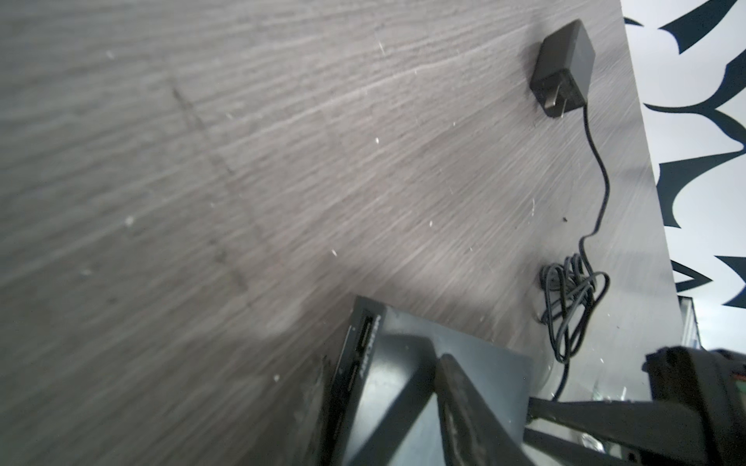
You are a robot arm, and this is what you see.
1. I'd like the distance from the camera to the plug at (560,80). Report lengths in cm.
18.1 centimeters
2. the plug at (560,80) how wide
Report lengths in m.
0.040 meters
